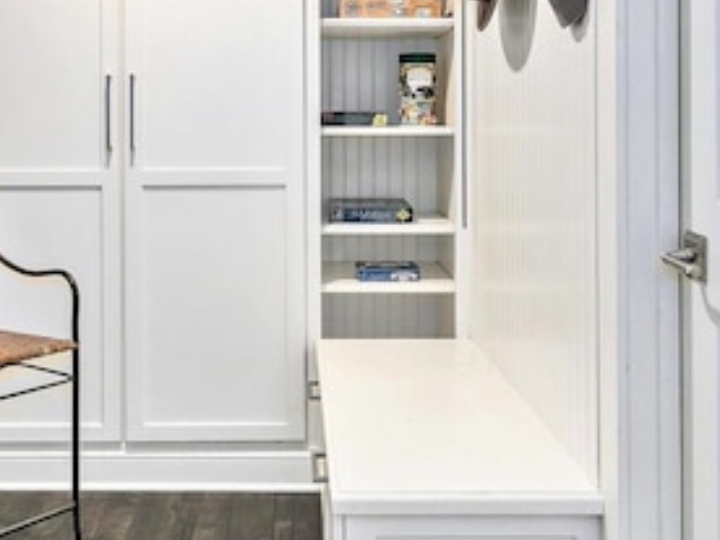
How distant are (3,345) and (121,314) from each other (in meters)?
0.55

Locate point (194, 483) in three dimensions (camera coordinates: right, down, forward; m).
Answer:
(-0.55, 0.69, 2.87)

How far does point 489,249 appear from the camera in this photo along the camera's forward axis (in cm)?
265

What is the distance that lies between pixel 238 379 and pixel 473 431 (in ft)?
3.38

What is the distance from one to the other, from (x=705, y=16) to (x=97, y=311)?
200 cm

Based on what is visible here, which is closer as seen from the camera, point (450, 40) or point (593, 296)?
point (593, 296)

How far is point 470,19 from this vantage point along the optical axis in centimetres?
275

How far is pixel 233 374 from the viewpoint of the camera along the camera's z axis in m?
2.84

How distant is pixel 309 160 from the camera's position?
9.11ft

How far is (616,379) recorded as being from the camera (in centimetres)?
164

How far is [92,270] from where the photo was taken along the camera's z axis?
274 cm

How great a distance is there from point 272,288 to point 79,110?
85cm

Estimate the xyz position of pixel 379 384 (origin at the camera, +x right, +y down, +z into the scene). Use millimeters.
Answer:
(44, 303, 2412)

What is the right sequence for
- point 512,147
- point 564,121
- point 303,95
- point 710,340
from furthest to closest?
1. point 303,95
2. point 512,147
3. point 564,121
4. point 710,340

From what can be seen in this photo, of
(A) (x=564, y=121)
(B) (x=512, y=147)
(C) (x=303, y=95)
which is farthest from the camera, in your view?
(C) (x=303, y=95)

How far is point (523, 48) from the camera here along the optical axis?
2.19 metres

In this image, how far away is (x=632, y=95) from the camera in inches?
62.0

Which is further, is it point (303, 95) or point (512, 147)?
point (303, 95)

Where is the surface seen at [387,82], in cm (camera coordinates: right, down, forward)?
(10, -71, 320)

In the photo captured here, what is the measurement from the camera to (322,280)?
2998mm

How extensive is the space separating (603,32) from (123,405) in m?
1.92

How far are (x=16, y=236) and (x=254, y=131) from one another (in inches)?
33.0

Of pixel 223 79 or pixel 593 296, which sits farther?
pixel 223 79
